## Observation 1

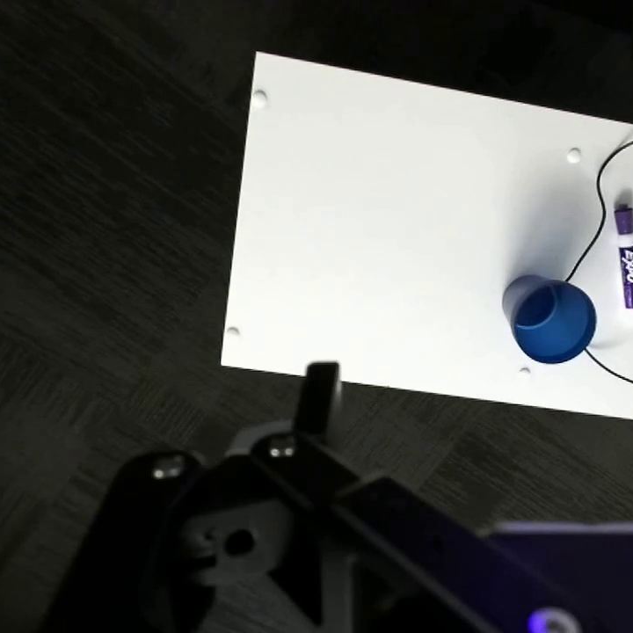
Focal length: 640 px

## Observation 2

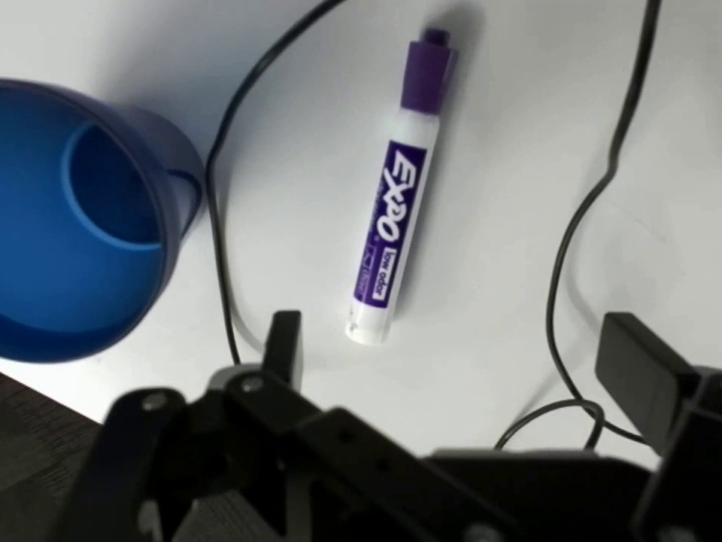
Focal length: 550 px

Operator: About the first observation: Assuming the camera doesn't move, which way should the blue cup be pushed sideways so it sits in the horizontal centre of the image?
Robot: left
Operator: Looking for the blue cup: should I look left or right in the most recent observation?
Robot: left
